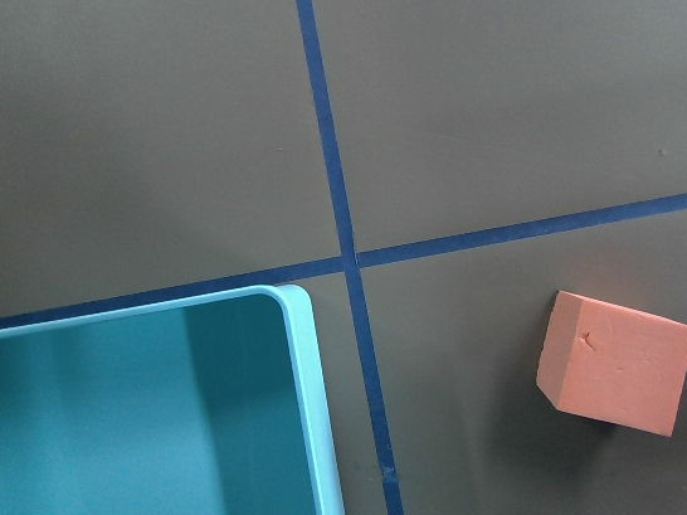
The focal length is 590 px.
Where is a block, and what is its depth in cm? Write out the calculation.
Location: (613, 360)
Endpoints: (544, 346), (684, 381)
Span in pixels = √((684 − 544)² + (381 − 346)²) = 144 px
Physical span ≈ 7.9 cm
Distance from the camera = focal length × physical span ÷ span in pixels = 590 × 7.9 ÷ 144 = 32.4 cm
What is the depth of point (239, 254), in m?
0.371
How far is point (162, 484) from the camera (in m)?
0.366
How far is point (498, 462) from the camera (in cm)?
36.8
